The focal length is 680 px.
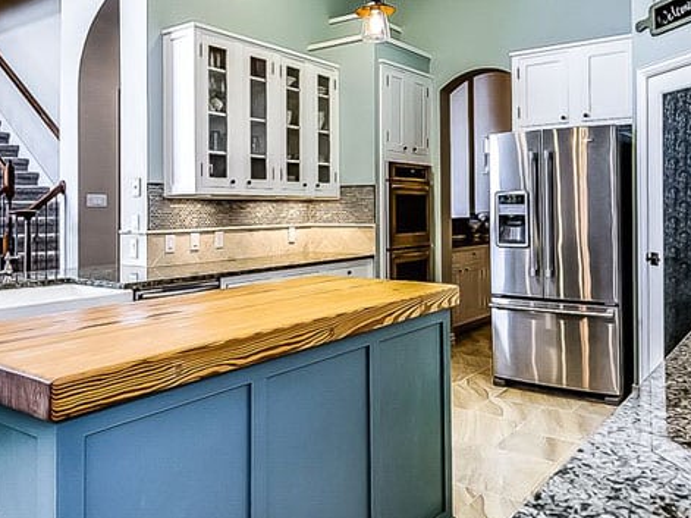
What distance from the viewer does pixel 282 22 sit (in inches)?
217

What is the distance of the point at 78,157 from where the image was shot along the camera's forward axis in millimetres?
5554

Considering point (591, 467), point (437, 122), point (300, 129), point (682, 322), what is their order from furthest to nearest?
point (437, 122) > point (300, 129) > point (682, 322) > point (591, 467)

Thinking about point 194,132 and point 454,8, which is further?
point 454,8

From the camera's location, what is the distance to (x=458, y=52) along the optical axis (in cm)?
600

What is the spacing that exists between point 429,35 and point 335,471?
4.88 m

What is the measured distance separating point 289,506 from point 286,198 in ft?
11.5

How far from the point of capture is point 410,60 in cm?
593

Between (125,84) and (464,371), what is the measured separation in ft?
10.8

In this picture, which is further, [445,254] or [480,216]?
[480,216]

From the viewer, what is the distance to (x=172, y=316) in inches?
80.0

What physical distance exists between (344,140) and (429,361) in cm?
341

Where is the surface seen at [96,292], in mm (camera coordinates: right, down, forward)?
(-1351, 178, 3640)

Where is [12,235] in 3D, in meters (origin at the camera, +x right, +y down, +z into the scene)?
(-3.01, -0.22, 6.00)

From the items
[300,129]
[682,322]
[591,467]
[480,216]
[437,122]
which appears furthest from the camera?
[480,216]

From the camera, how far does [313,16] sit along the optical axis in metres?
5.86

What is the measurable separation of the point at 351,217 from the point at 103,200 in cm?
216

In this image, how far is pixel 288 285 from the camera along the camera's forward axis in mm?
2800

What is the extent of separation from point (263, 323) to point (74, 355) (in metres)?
0.55

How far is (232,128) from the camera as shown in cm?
463

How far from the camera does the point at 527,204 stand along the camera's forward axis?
4716 millimetres

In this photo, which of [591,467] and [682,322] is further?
[682,322]

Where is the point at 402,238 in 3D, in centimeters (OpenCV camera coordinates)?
(48, -18, 584)
